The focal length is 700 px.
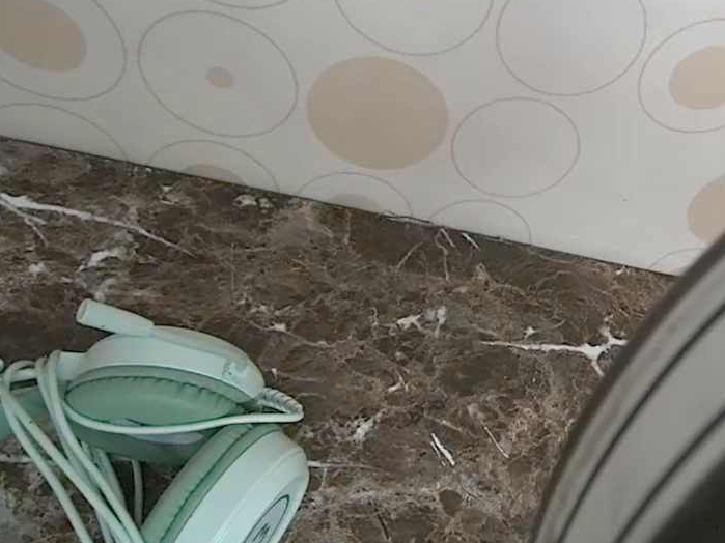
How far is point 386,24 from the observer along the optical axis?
1.560ft

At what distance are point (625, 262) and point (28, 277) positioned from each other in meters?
0.477

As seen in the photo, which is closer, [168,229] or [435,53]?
[435,53]

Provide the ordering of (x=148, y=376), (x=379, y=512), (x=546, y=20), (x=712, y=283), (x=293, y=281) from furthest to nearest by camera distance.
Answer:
(x=293, y=281)
(x=379, y=512)
(x=546, y=20)
(x=148, y=376)
(x=712, y=283)

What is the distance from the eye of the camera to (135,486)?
17.04 inches

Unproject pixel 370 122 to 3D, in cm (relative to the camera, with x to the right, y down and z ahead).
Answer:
(1.2, -10.7, 54.6)

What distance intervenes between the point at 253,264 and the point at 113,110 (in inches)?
5.61

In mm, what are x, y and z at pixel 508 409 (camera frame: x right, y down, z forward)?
(117, 101, 536)

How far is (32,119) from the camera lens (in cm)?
58.2

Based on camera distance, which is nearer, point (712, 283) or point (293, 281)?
point (712, 283)

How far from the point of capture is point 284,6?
0.476 metres

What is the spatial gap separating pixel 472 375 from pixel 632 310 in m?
0.175

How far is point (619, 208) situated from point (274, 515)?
1.207ft

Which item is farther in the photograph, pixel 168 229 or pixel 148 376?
pixel 168 229

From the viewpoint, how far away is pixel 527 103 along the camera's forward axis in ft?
1.677

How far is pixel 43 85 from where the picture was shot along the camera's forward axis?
1.825 feet

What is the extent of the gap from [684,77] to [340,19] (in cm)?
24.7

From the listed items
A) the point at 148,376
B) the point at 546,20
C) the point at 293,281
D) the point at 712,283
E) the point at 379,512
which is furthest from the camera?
the point at 293,281

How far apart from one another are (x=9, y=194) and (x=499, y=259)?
0.364 meters

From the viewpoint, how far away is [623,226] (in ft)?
1.985

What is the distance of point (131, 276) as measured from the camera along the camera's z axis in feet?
1.800

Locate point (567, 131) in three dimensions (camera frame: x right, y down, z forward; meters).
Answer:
(0.164, -0.104, 0.527)

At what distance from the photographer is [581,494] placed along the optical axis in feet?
0.237
